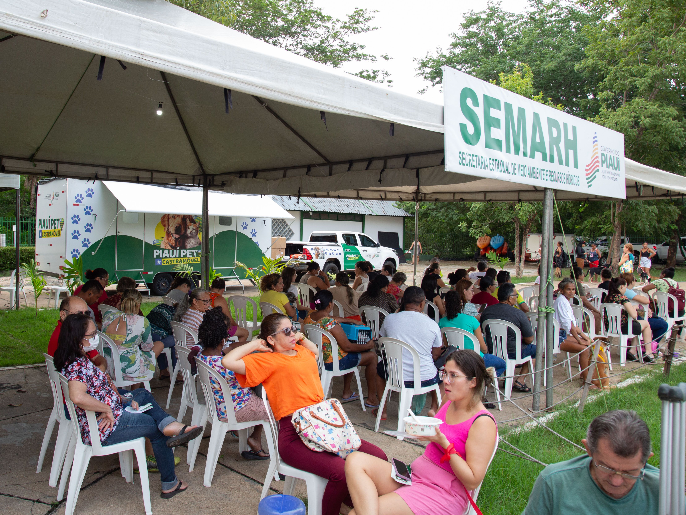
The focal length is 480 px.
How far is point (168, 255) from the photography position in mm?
11691

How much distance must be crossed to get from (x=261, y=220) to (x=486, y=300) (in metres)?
8.58

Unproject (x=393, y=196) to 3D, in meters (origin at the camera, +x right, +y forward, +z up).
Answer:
(1.04, 9.98, 1.27)

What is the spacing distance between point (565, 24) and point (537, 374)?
22.8 m

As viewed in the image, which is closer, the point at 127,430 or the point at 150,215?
the point at 127,430

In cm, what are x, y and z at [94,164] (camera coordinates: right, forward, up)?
(-349, 667, 131)

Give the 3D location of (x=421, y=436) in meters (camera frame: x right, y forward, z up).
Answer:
(0.32, 1.97, -0.74)

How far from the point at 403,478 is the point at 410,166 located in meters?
4.17

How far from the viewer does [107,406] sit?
2.72m

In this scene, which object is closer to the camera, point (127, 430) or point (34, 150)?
point (127, 430)

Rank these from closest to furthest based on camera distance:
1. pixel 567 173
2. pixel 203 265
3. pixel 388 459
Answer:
pixel 388 459 < pixel 567 173 < pixel 203 265

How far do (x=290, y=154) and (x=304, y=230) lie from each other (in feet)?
56.1

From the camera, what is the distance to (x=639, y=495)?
162 centimetres

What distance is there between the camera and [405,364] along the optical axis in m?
3.94

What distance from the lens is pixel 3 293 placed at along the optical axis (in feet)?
37.8

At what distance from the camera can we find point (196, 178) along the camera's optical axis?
7678 millimetres

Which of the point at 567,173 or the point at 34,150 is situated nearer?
the point at 567,173

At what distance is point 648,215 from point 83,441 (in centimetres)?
1738

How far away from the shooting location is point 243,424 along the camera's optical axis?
311cm

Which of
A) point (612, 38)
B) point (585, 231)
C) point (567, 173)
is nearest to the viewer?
point (567, 173)

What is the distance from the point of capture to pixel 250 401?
10.2ft

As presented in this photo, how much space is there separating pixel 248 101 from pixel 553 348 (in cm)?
423

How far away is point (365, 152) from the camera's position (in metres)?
5.90
